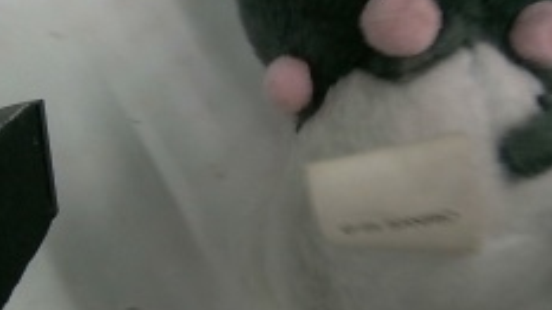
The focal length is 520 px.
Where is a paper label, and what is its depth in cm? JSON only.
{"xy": [394, 195], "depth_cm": 5.8}
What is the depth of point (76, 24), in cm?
12.2
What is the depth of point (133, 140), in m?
0.118
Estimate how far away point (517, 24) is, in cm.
7.4
